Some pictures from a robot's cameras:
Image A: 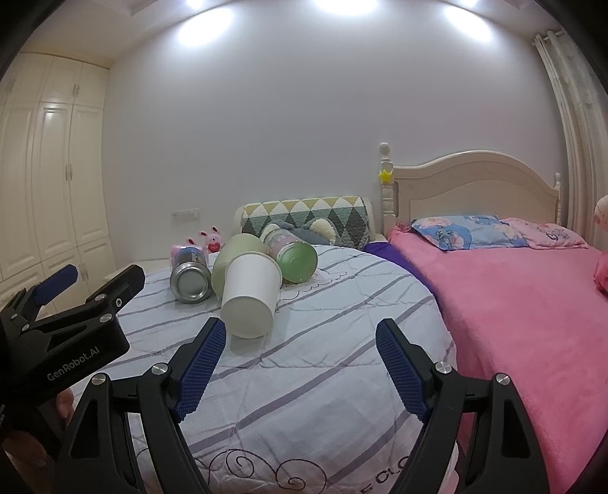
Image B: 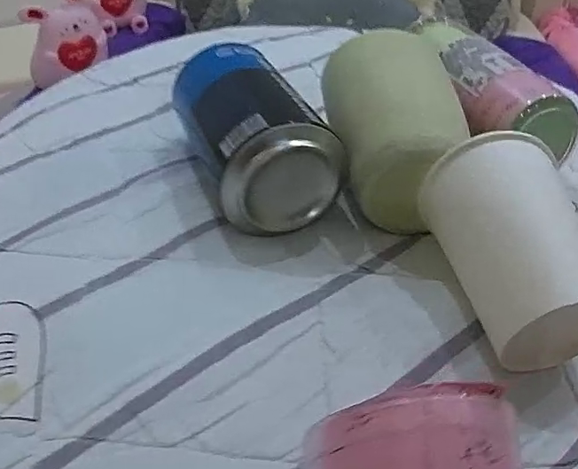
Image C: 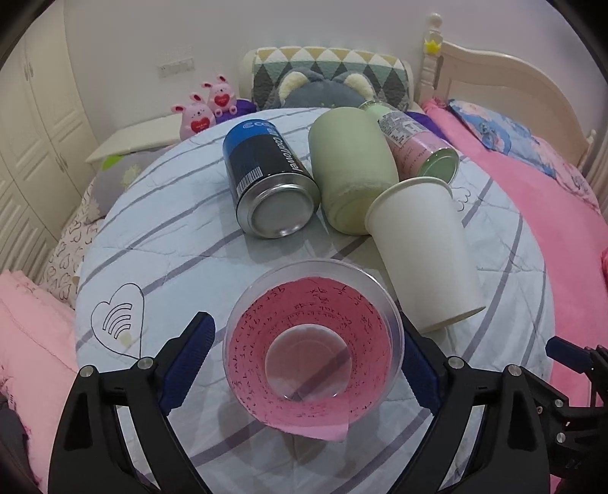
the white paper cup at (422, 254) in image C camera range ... 12cm
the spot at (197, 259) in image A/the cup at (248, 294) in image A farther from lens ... the spot at (197, 259) in image A
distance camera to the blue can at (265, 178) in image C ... 15cm
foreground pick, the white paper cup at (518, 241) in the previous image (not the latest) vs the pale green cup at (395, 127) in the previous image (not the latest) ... the white paper cup
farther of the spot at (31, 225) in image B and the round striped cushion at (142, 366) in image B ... the spot at (31, 225) in image B
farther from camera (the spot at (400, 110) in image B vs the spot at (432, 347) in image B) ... the spot at (400, 110) in image B
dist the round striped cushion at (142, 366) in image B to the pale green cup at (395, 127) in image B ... 16cm
